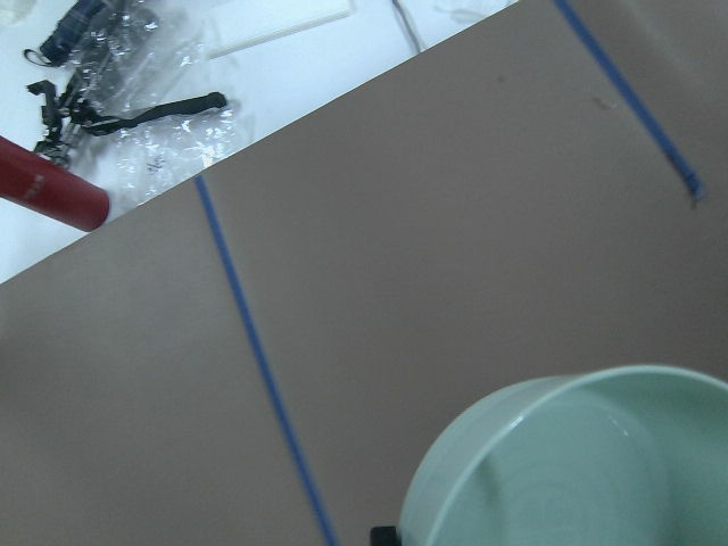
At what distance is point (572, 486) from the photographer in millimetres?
192

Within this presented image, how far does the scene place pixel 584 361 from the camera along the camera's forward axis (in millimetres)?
391

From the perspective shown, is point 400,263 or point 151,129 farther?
point 151,129

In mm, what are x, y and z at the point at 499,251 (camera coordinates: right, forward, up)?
(109, 425, 19)

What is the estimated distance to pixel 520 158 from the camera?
17.12 inches

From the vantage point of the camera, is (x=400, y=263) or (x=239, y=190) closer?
(x=400, y=263)

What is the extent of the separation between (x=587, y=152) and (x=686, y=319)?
0.146 m

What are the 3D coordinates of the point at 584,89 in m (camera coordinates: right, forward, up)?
(0.179, 0.432, 0.153)

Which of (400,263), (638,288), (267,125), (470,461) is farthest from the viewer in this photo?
(267,125)

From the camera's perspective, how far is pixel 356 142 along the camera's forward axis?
48.1 cm

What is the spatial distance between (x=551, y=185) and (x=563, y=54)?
117mm

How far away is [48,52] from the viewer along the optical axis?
0.669m

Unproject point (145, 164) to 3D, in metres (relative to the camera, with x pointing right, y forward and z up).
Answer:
(-0.254, 0.613, 0.130)

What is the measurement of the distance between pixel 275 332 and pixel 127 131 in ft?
1.130

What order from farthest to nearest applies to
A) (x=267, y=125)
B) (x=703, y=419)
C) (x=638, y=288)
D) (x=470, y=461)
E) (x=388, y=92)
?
(x=267, y=125), (x=388, y=92), (x=638, y=288), (x=703, y=419), (x=470, y=461)

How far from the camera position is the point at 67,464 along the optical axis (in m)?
0.485

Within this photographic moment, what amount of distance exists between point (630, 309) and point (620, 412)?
221 mm

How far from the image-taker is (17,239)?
2.088ft

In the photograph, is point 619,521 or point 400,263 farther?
point 400,263

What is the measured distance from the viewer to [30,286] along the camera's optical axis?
0.547 m

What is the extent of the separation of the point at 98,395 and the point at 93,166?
0.945ft

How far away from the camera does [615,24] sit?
434 mm

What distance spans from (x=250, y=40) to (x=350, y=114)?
21.0 centimetres
